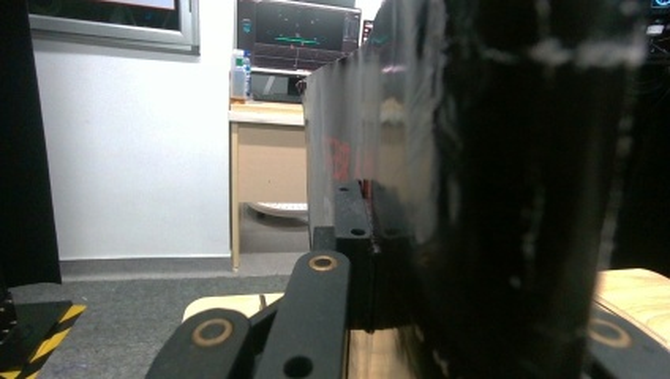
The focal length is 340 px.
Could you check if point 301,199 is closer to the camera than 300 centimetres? yes
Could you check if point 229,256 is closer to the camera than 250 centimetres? yes
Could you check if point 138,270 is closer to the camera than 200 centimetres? yes
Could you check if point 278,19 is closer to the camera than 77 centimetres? no
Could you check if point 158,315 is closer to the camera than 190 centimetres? yes
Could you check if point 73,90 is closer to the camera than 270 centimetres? yes
